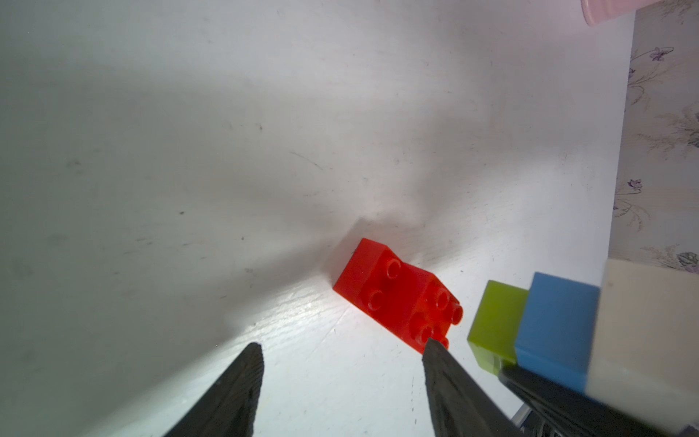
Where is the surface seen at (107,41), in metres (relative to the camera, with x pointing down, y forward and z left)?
(-0.049, 0.073, 0.072)

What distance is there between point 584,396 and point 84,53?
0.20m

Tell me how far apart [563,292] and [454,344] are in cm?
11.7

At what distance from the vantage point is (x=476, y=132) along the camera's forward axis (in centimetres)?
18.0

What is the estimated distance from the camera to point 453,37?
15.5 centimetres

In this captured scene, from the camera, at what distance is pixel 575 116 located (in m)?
0.29

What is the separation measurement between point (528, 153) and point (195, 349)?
285 mm

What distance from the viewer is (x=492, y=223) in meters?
0.21

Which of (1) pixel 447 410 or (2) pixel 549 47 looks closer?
(1) pixel 447 410

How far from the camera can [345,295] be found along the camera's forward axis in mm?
121

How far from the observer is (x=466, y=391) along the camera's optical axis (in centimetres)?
6.8

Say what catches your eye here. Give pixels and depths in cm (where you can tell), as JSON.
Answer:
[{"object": "blue brick", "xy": [556, 329], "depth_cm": 9.6}, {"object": "green brick", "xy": [495, 325], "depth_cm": 11.6}, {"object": "cream-white brick", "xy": [643, 333]}]

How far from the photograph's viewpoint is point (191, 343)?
0.10 m

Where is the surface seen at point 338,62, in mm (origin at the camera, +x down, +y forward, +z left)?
(-67, 114, 4)

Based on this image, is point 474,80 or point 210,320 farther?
point 474,80

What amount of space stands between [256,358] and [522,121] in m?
0.26

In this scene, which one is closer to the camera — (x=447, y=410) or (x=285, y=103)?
(x=447, y=410)

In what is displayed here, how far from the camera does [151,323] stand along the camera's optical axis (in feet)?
0.29
